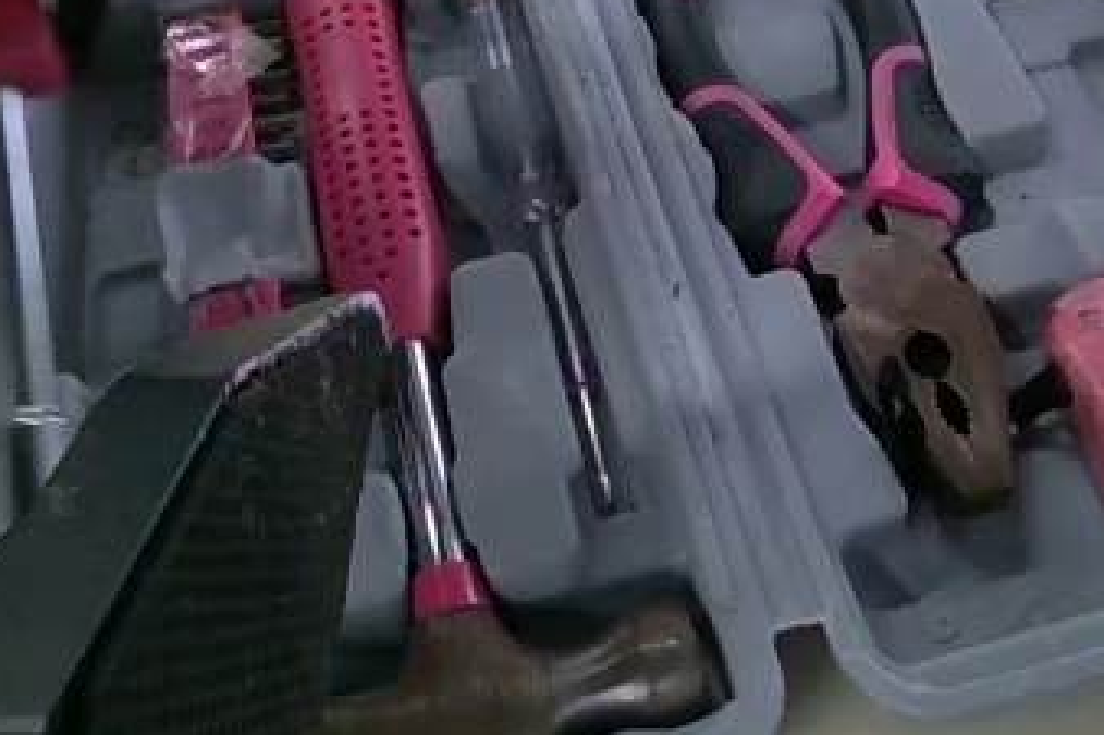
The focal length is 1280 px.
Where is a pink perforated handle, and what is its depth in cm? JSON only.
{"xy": [380, 233], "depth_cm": 23.8}
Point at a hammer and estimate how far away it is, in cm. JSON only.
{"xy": [491, 713], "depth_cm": 18.5}
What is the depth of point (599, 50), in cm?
26.8
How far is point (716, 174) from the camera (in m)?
0.249
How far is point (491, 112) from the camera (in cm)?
26.7
